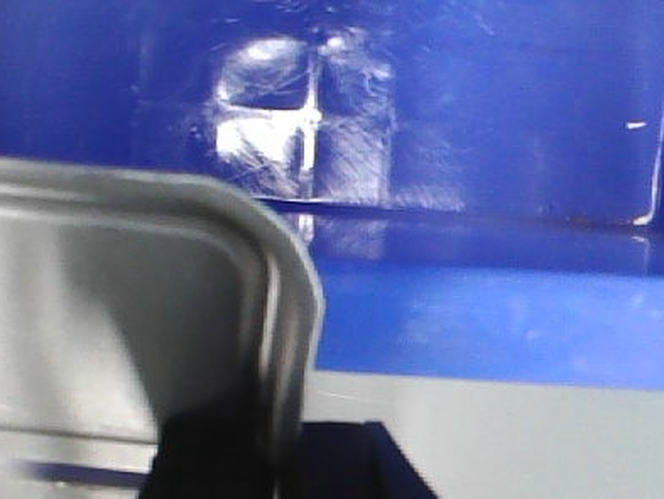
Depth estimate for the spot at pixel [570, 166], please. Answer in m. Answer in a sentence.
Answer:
The distance from the camera to the spot at pixel [570, 166] is 0.295 m.
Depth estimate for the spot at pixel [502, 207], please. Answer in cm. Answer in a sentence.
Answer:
From the lens, the spot at pixel [502, 207] is about 29.2 cm away.
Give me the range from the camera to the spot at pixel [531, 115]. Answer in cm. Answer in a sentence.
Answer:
From where the picture was taken, the spot at pixel [531, 115] is about 29.3 cm away.
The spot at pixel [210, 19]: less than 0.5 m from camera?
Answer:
yes
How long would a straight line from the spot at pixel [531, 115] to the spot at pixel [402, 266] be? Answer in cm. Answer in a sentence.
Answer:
The vector from the spot at pixel [531, 115] to the spot at pixel [402, 266] has a length of 18.1 cm.
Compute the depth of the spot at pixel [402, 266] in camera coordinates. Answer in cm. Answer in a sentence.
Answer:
Measured from the camera, the spot at pixel [402, 266] is 12.8 cm away.
